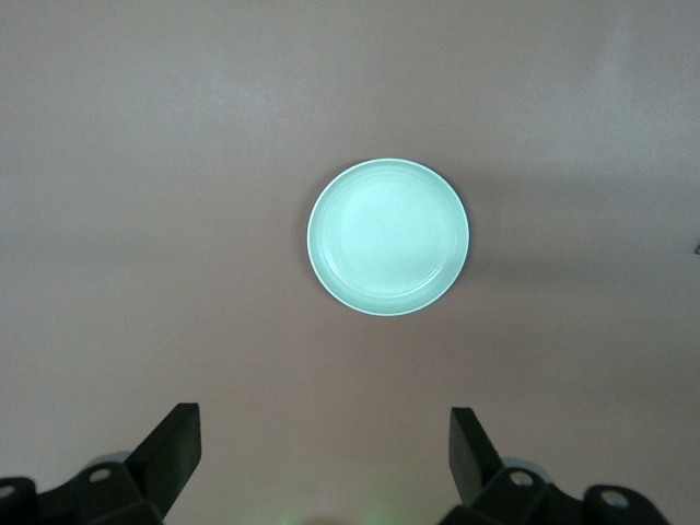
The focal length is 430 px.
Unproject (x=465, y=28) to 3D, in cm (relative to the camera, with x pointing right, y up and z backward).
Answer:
(12.8, 27.3, -48.3)

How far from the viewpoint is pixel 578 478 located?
2.125 ft

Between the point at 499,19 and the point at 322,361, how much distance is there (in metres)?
0.486

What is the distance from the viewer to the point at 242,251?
0.566 m

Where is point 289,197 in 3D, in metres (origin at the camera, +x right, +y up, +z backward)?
(-0.082, 0.089, -0.544)

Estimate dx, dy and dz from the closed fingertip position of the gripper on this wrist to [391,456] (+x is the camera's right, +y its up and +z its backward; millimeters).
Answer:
(68, -229, -485)

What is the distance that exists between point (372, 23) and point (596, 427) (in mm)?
634

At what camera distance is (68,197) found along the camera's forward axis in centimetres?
55.1

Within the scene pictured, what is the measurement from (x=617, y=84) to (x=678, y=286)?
277mm

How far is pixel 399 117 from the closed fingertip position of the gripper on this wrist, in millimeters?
430

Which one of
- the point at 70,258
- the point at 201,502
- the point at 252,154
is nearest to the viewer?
the point at 252,154

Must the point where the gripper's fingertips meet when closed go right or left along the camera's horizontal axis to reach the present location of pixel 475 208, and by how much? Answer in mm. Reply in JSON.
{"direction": "right", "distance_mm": 165}

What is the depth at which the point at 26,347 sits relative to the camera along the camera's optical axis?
2.017 ft

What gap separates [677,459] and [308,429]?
55.7 centimetres

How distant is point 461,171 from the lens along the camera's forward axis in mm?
527

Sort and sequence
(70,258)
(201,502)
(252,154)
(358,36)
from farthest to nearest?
(201,502) → (70,258) → (252,154) → (358,36)

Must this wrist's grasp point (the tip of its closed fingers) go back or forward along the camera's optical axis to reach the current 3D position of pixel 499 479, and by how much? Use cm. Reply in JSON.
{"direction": "back", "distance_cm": 5.8}

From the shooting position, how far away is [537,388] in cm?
60.9

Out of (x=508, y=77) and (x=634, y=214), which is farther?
(x=634, y=214)

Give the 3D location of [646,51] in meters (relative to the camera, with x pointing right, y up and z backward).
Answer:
(0.337, 0.247, -0.483)

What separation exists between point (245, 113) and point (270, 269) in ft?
0.658

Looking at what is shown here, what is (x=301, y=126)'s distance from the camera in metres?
0.519

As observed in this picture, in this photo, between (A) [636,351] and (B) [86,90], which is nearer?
(B) [86,90]

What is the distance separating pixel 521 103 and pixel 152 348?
0.592 meters

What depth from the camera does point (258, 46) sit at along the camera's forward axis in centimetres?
49.5

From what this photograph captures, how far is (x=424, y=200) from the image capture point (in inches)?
20.97

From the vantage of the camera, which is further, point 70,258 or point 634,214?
point 70,258
